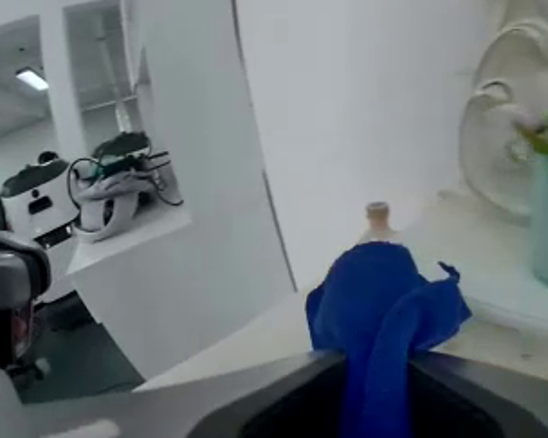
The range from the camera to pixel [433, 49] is 0.262m.
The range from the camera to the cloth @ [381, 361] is 0.086m.
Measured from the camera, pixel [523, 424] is 0.036m away.
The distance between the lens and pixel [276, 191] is 0.838m.
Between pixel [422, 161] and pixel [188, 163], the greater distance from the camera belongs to pixel [188, 163].
